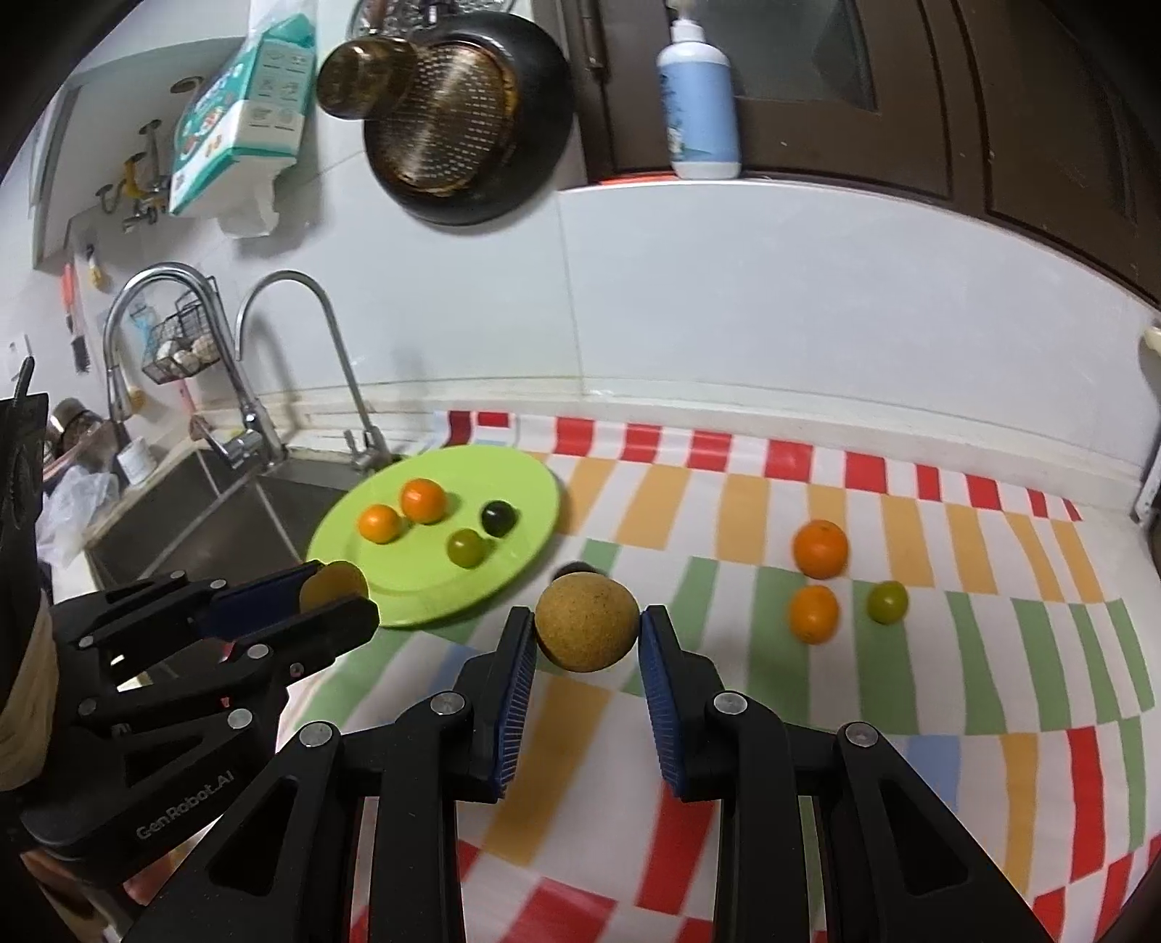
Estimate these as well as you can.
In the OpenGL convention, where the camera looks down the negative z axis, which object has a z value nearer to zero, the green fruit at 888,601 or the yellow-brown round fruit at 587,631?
The yellow-brown round fruit.

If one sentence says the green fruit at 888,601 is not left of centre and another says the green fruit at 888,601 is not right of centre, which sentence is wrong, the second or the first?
The second.

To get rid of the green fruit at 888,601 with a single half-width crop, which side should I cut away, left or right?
Right.

